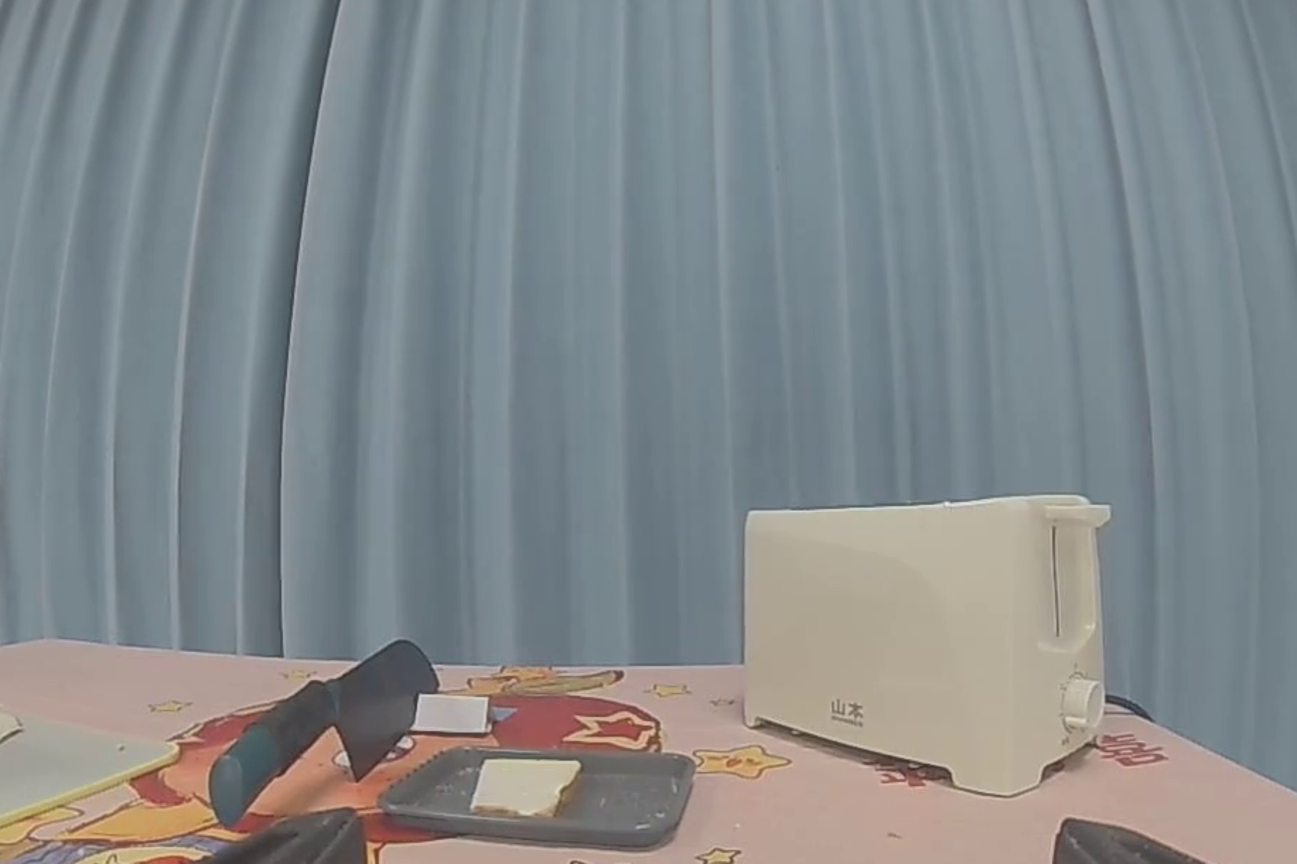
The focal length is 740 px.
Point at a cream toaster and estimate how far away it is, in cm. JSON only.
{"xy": [937, 637], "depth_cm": 39.5}
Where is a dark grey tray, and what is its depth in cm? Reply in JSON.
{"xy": [625, 802], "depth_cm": 36.7}
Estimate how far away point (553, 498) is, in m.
1.261
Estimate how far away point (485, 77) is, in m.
1.322
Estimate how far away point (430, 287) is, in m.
1.293
